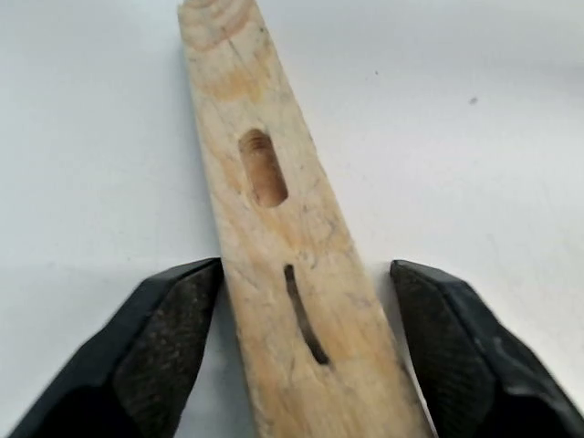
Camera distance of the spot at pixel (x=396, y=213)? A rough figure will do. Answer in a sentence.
The estimated depth of the spot at pixel (x=396, y=213) from the camera is 0.10 metres.
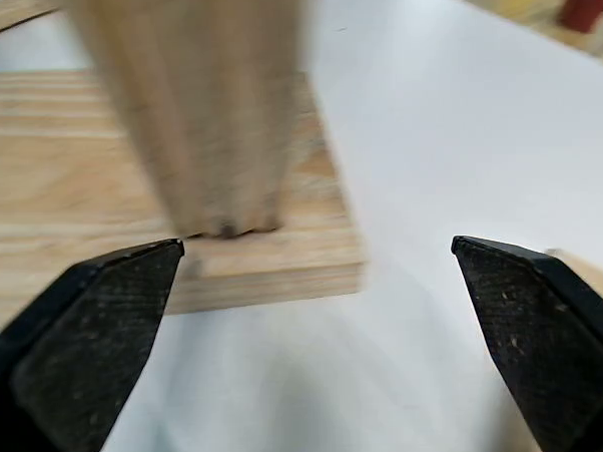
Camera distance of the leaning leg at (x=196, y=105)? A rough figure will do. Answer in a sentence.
The estimated depth of the leaning leg at (x=196, y=105) from the camera is 0.08 metres.
